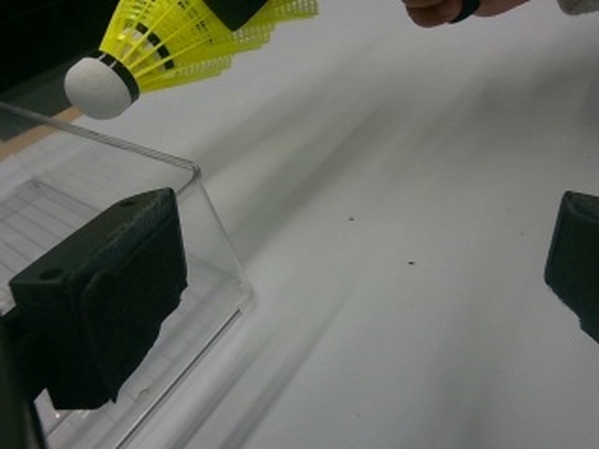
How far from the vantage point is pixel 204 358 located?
19.0cm

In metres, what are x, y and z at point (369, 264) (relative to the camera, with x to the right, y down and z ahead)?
(0.036, 0.021, 0.207)

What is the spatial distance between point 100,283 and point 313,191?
0.648ft

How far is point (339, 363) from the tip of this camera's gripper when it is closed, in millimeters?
84

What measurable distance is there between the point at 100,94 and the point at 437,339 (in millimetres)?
195

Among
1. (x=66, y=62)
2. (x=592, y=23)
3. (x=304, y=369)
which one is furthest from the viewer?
(x=66, y=62)

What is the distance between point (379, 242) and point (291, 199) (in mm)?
70

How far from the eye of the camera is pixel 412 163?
259 mm

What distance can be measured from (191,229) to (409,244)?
0.363 feet

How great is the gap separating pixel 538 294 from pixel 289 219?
13.9cm

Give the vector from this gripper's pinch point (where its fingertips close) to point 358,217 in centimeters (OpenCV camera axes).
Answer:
(1.4, -0.6, 12.4)

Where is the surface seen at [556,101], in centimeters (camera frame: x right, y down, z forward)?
(18.5, -8.8, 27.5)

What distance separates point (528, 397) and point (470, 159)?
152mm

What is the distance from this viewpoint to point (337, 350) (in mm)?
177

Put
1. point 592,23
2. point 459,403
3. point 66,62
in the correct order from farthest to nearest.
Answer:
point 66,62, point 592,23, point 459,403

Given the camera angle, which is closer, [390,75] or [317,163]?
[317,163]

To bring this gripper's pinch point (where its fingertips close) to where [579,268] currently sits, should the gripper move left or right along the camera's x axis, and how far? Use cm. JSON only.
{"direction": "right", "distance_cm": 3.8}

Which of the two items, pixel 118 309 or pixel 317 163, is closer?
pixel 118 309

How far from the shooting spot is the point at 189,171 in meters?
0.165

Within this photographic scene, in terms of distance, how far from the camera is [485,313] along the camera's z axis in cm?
17.1

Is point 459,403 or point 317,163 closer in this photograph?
point 459,403

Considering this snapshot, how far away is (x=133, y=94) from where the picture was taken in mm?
211

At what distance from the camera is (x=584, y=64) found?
1.000 feet

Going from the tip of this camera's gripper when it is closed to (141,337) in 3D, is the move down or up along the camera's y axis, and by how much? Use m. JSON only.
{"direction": "down", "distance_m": 0.020}

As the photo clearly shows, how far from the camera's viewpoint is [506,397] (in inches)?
5.70

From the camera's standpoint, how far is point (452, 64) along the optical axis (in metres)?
0.349

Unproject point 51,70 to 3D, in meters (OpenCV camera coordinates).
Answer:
(-0.940, -0.589, 1.632)
